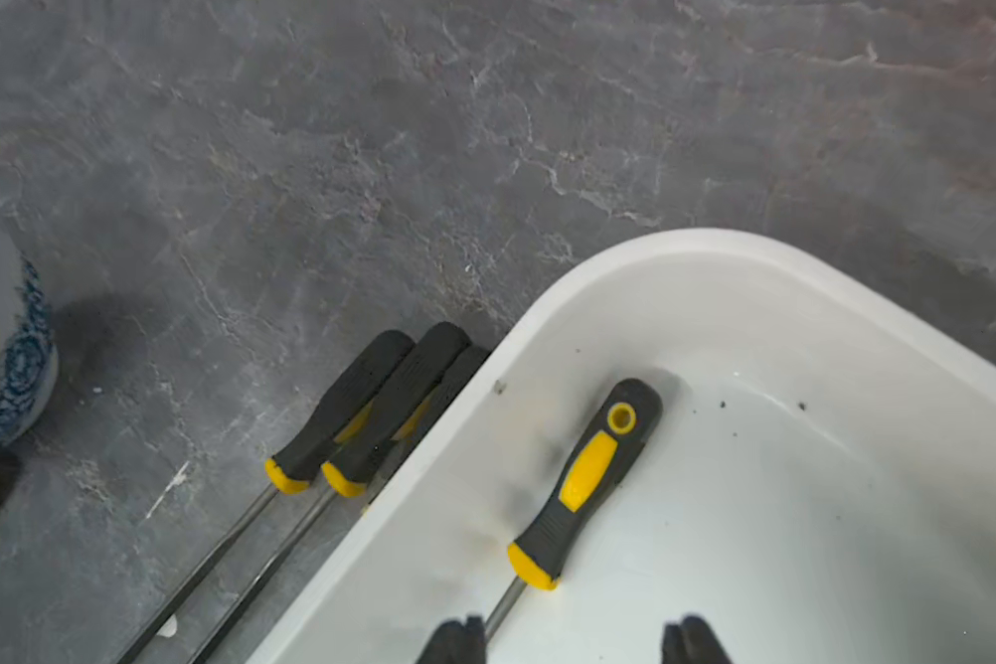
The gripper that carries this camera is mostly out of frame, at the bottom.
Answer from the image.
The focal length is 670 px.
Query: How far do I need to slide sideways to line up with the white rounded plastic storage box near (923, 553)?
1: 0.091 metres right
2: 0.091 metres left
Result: 1: 0.091 metres right
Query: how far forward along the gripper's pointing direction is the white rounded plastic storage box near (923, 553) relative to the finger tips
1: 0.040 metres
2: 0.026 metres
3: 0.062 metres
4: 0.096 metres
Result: 3: 0.062 metres
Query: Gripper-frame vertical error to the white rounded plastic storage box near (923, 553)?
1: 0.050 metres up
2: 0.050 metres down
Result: 2: 0.050 metres down
